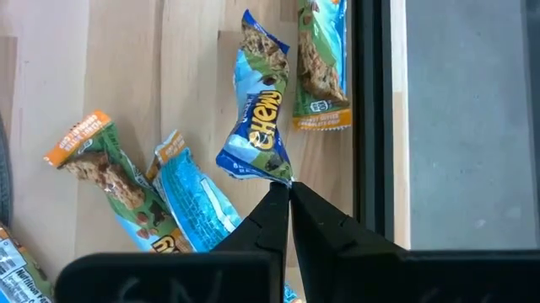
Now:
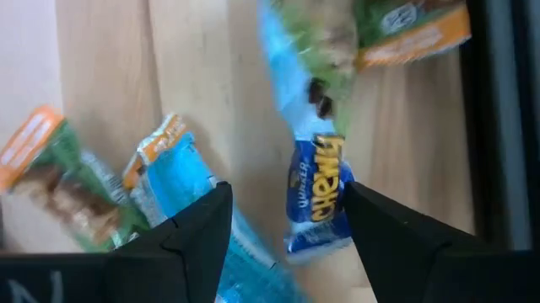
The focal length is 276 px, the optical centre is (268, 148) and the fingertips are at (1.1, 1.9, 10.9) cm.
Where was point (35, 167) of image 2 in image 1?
[89, 152]
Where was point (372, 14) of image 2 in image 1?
[305, 100]
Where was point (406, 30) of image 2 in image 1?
[322, 113]
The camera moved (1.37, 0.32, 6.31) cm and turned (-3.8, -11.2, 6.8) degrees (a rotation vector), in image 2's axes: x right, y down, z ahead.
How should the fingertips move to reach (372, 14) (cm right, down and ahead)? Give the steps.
In image 1: (305, 100)
Lens distortion: small
With the camera's turn undone = (305, 100) rotated by (3.8, 11.2, -6.8) degrees = (355, 71)
Parallax in y = 71 − 14 = 57 px
Pixels from centre = 71 − 148 = -77 px
Depth = (focal length × move down − pixels from centre × move ahead) ÷ parallax = (276 × 0.32 − (-77) × 6.31) ÷ 57 = (88.32 − (-485.87)) ÷ 57 = 574.19 ÷ 57 = 10.1 cm
Right of the camera = (x − centre x) × depth ÷ focal length = (372 − 268) × 10.1 ÷ 276 = 3.8 cm
Down from the camera = (y − centre y) × depth ÷ focal length = (14 − 148) × 10.1 ÷ 276 = -4.9 cm
From the fingertips = (right, down, depth) − fingertips = (3.8, -4.9, 10.1) − (1.1, 1.9, 10.9) = (2.7, -6.8, -0.8) cm
Between the fingers? no
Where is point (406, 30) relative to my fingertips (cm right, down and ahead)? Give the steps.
In image 1: (322, 113)
Lens distortion: small
With the camera's turn undone = (322, 113) rotated by (3.8, 11.2, -6.8) degrees = (376, 82)
Parallax in y = 82 − 30 = 52 px
Pixels from centre = 82 − 148 = -66 px
Depth = (focal length × move down − pixels from centre × move ahead) ÷ parallax = (276 × 0.32 − (-66) × 6.31) ÷ 52 = (88.32 − (-416.46)) ÷ 52 = 504.78 ÷ 52 = 9.7 cm
Right of the camera = (x − centre x) × depth ÷ focal length = (406 − 268) × 9.7 ÷ 276 = 4.8 cm
Down from the camera = (y − centre y) × depth ÷ focal length = (30 − 148) × 9.7 ÷ 276 = -4.1 cm
From the fingertips = (right, down, depth) − fingertips = (4.8, -4.1, 9.7) − (1.1, 1.9, 10.9) = (3.7, -6.0, -1.2) cm
Between the fingers? no
